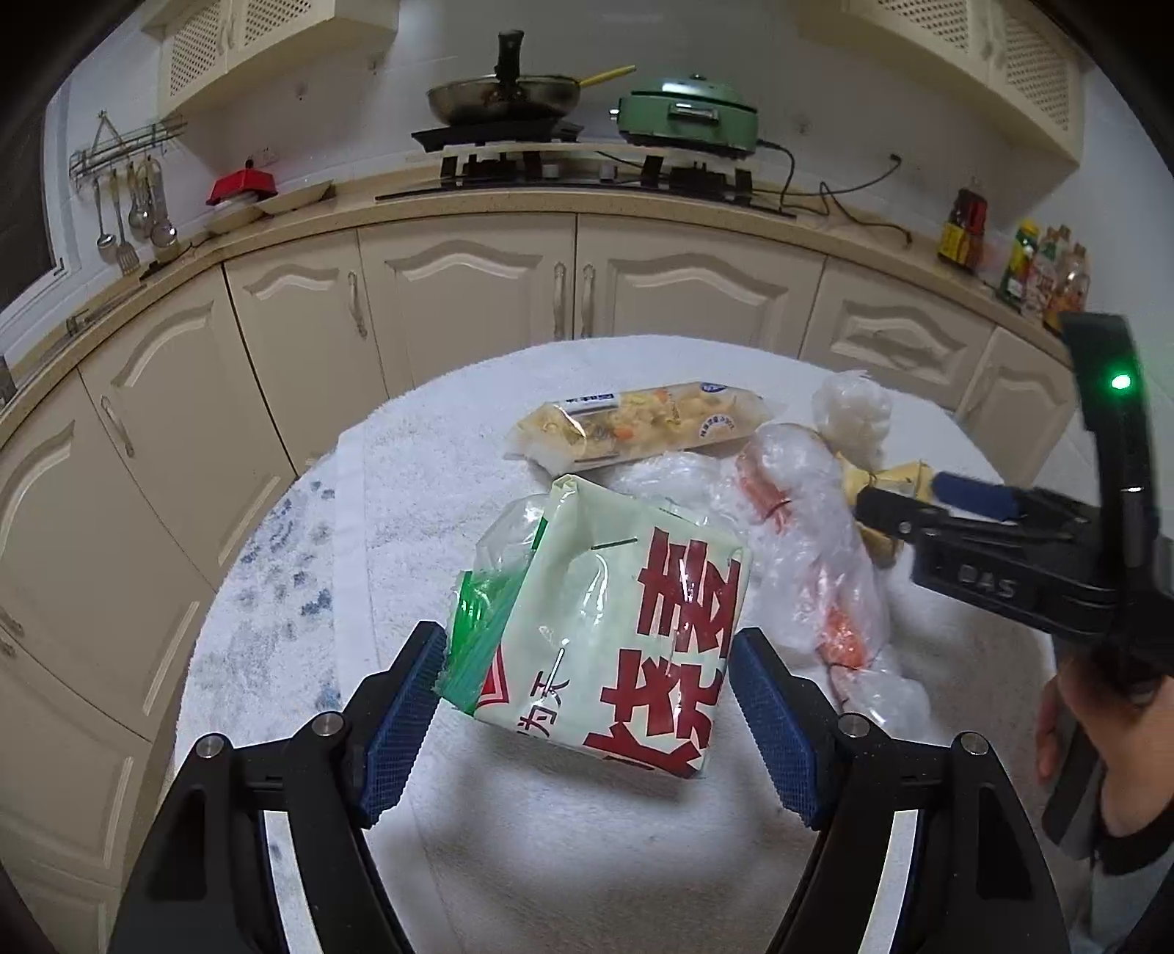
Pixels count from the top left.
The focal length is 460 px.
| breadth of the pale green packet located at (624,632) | 7 cm. |
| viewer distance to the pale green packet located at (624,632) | 12 cm. |
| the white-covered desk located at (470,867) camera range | 12 cm. |
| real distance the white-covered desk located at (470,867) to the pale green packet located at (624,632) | 10 cm. |
